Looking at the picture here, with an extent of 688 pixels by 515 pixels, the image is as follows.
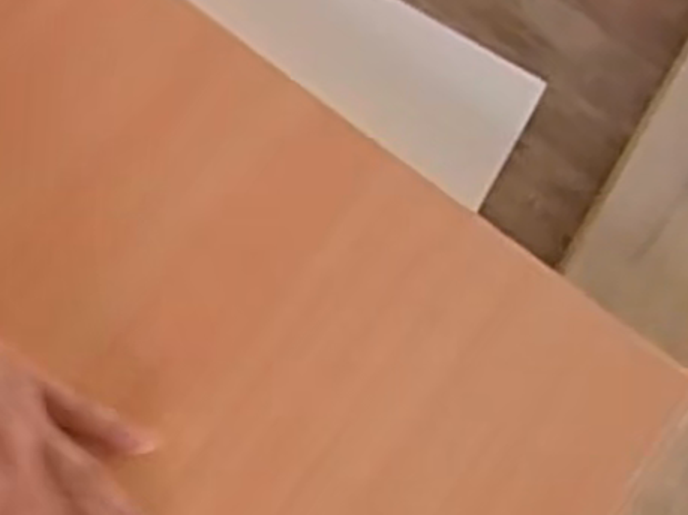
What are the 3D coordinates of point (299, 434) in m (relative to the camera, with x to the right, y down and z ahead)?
(-0.023, 0.083, 0.502)

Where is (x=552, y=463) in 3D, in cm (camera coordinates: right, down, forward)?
(9.0, 9.6, 52.7)

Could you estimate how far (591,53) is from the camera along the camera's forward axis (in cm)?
64.6

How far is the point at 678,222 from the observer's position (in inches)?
24.02

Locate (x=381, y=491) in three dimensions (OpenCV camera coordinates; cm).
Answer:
(1.4, 10.7, 50.2)

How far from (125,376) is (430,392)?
0.469ft

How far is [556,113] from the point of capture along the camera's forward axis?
0.629 metres

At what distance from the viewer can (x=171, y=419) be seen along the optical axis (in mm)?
488

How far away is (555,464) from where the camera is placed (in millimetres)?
527

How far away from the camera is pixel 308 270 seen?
0.521m

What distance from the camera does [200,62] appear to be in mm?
534

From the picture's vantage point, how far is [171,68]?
0.529 m

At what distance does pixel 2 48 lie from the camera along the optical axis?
0.514 metres
